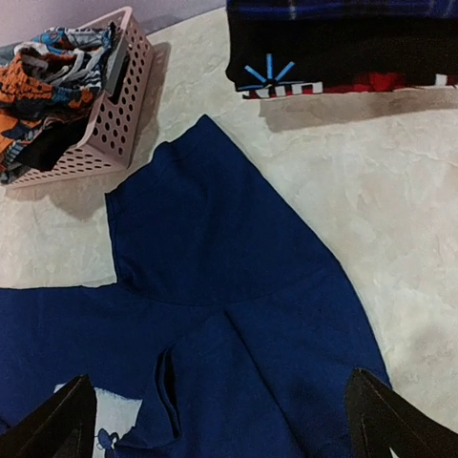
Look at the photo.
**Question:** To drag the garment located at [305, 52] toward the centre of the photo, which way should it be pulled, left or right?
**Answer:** left

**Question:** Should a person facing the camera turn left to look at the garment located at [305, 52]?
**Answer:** yes

